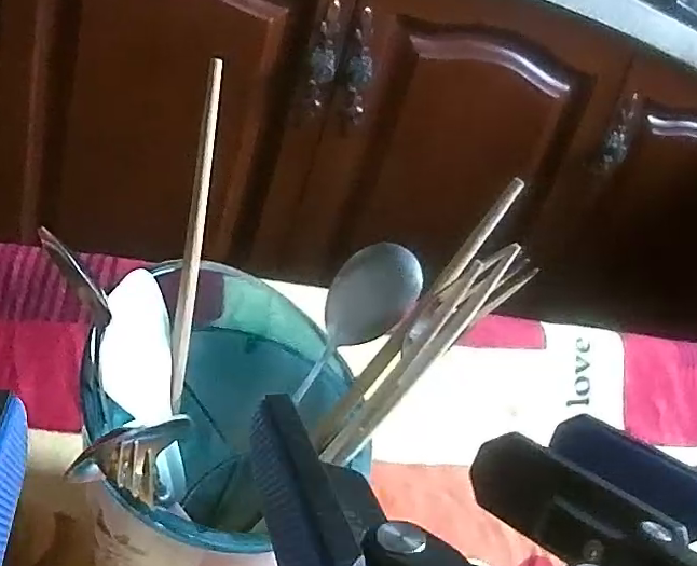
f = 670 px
Find the depth of pixel column 329, row 337. [mm]
296
Where along the depth axis is pixel column 35, row 349, counting from the camera? [mm]
366
Can you tell if pixel column 63, row 190 is more than 1000mm away from the camera?
no
What's the range from the camera to pixel column 188, row 316? [mm]
274
For the log: distance between pixel column 35, row 349 and pixel column 63, row 190? [mm]
476
What depth does the camera see pixel column 74, row 527 at? [mm]
308
What depth would a depth sensor at the camera report for pixel column 473, row 436? [mm]
456
What's the z-distance of pixel column 11, row 124 from the camera? [mm]
708
